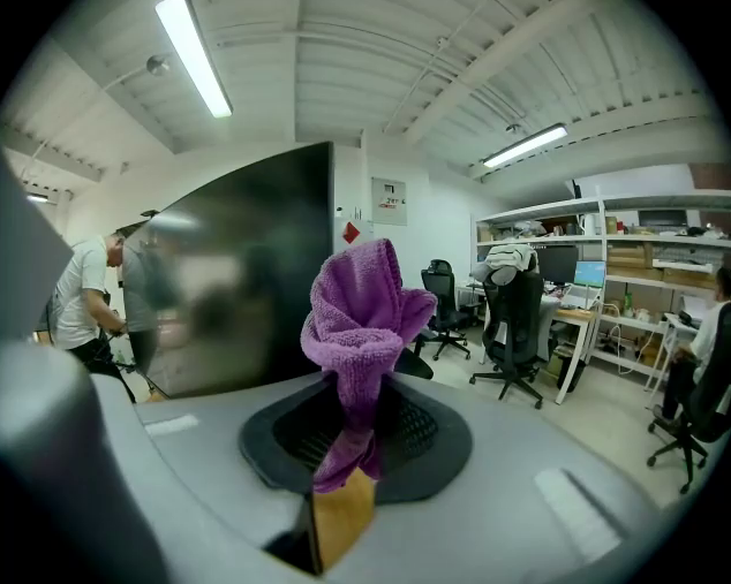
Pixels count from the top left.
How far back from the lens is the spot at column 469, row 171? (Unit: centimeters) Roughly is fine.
Roughly 229 centimeters from the viewpoint.
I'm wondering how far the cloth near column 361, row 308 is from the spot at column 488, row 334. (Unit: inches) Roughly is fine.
Best guess: 58 inches.
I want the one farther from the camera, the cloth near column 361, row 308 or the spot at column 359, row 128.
The spot at column 359, row 128, I'd say.
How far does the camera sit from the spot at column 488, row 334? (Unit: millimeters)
Somewhere near 1172 millimeters.
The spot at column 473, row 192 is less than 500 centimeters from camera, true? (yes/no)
Yes.
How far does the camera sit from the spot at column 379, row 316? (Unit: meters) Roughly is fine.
0.10 meters or so.
